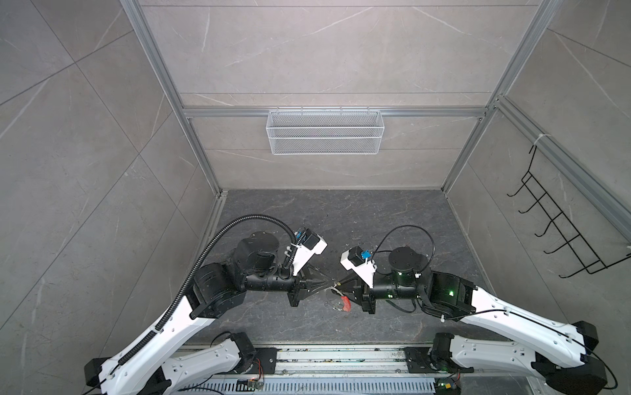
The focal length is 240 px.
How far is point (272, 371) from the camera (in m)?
0.731
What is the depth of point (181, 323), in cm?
38.4
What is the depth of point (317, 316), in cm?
83.9
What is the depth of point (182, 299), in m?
0.403
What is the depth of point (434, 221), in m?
1.110
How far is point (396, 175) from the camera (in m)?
1.213
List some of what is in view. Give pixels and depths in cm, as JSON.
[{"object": "aluminium base rail", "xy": [302, 370], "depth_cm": 74.5}]
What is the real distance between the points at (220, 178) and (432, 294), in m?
1.102
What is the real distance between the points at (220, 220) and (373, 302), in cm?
84.0
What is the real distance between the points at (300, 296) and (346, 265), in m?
0.117
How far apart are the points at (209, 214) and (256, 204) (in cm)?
24.9
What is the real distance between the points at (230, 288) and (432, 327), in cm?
72.7
